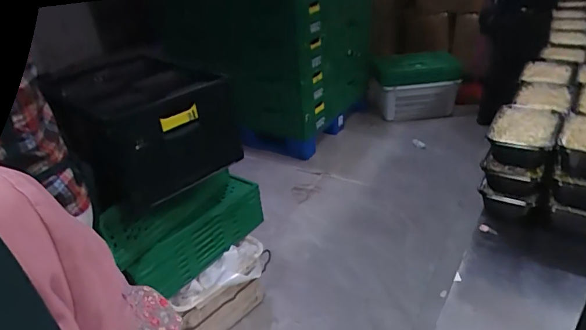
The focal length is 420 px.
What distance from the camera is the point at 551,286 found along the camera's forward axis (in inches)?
29.68

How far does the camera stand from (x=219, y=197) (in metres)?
1.665

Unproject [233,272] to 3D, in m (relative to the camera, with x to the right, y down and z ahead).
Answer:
(-0.230, 0.413, 1.604)

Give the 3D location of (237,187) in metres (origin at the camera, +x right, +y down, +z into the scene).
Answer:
(-0.221, 0.089, 1.659)

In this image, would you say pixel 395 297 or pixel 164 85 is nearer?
pixel 164 85

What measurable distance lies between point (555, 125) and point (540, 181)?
0.132 metres

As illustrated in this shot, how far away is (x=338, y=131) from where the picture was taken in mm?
2854

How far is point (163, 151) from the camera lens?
1136 millimetres

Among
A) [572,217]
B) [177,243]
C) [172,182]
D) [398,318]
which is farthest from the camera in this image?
[398,318]

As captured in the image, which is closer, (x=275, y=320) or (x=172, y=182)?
(x=172, y=182)

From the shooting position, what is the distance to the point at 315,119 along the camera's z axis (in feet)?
9.057

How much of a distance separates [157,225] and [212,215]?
0.203 metres

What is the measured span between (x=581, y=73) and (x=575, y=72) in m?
0.021

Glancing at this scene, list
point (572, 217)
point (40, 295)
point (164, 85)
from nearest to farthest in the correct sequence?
point (40, 295), point (572, 217), point (164, 85)

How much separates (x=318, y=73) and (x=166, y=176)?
1.562 metres

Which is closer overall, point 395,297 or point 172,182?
point 172,182

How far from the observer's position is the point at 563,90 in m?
1.035

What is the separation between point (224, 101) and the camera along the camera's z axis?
116.5cm

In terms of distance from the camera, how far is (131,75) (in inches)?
56.33

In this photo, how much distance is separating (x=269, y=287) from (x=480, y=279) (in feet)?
3.940

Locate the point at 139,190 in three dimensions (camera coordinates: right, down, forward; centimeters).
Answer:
(-43.1, 7.1, 116.6)

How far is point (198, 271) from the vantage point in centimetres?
158.0

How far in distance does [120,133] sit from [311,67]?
5.150 feet
